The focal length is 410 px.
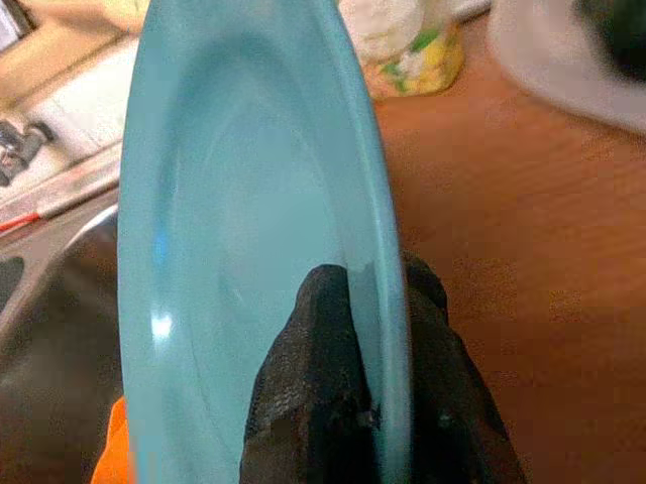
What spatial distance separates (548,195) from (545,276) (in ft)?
0.162

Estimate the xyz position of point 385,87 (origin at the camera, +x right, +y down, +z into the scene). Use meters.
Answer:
(0.049, -0.119, 0.317)

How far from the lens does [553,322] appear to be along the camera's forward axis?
0.168 metres

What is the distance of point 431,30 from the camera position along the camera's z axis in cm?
28.2

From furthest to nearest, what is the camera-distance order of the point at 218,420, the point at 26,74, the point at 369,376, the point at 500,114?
the point at 26,74 > the point at 500,114 > the point at 218,420 > the point at 369,376

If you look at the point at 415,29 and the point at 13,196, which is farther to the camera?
the point at 13,196

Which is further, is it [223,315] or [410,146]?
[410,146]

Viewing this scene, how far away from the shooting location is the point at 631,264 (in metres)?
0.165

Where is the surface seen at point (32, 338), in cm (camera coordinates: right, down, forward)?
(-29.2, 10.0, 40.8)

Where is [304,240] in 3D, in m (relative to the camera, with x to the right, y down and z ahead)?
(-0.005, 0.000, 0.116)

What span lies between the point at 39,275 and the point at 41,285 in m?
0.013

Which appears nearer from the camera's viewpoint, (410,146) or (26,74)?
(410,146)

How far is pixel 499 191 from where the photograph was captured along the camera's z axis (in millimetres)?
222

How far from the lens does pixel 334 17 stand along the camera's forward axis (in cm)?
6.1

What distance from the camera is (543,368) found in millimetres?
160

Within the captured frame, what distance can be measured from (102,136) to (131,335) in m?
0.379

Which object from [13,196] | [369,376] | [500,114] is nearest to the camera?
[369,376]

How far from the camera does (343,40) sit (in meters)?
0.061

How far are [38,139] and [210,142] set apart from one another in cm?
43.4

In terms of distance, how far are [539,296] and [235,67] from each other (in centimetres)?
15.4

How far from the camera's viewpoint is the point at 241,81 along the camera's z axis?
0.433ft

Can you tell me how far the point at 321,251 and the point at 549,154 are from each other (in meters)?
0.176

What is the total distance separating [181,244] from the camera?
0.197 m
